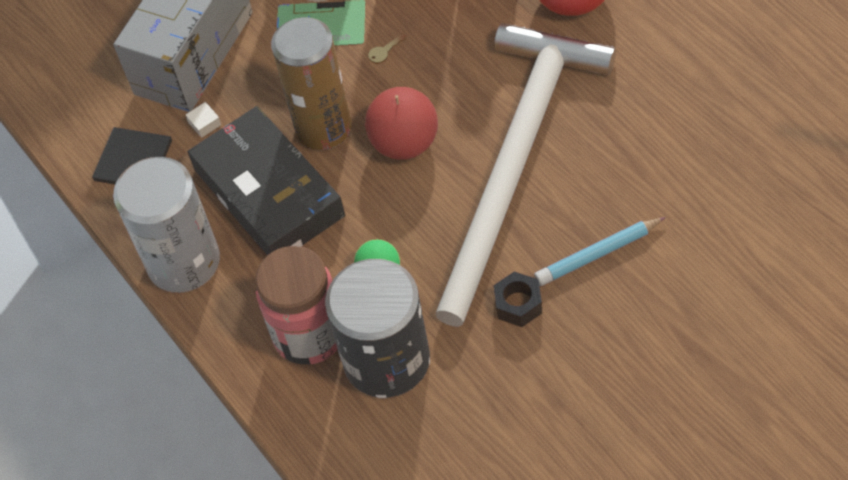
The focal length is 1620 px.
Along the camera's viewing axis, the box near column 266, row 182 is 1.44 m out.
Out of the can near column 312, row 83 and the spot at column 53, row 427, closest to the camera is the can near column 312, row 83.
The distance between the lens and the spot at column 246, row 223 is 1.43 m.
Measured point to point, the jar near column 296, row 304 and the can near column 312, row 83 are 0.22 m apart.
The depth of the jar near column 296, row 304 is 1.29 m.
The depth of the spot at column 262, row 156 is 1.46 m.
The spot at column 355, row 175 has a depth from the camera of 1.48 m.
